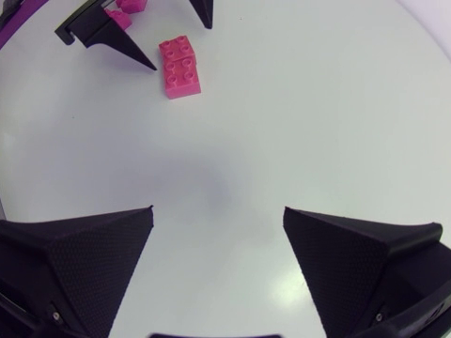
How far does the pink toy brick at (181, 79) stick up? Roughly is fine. 2 cm.
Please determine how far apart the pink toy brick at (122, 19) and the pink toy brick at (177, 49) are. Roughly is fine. 11 cm.
